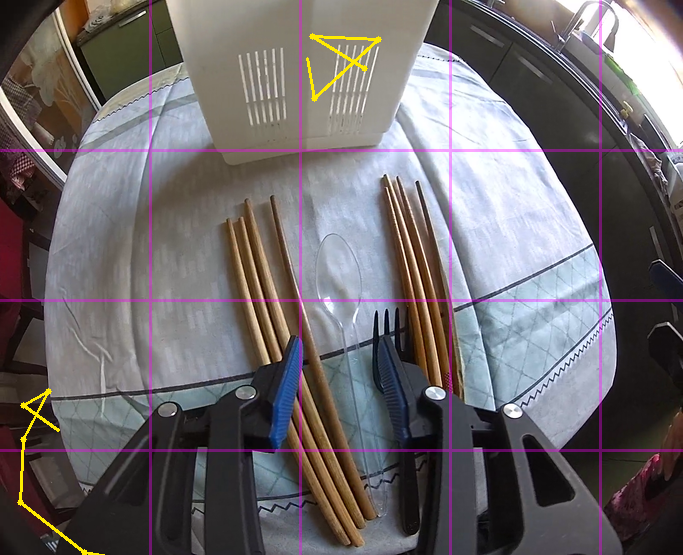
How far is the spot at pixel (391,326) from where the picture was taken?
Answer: 15.9 centimeters
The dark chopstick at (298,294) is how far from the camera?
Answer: 15.6 centimeters
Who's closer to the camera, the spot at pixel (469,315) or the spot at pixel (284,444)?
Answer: The spot at pixel (284,444)
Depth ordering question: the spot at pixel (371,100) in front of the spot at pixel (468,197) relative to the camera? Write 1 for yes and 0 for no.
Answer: 1
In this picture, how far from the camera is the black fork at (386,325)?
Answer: 15.9 centimeters
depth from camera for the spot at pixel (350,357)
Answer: 15.1 centimeters
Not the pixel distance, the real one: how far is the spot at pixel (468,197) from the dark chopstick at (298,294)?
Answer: 16.0 centimeters
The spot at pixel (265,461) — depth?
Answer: 12.7 centimeters
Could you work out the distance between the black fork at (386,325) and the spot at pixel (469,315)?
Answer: 6.2 centimeters
